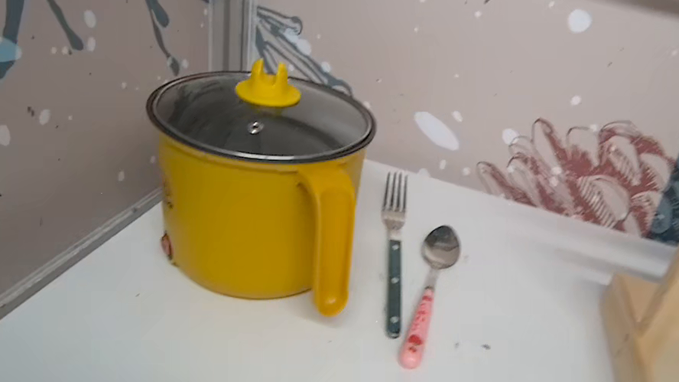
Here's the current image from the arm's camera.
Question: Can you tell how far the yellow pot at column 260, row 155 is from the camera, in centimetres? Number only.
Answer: 33

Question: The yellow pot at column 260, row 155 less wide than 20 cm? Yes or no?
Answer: yes

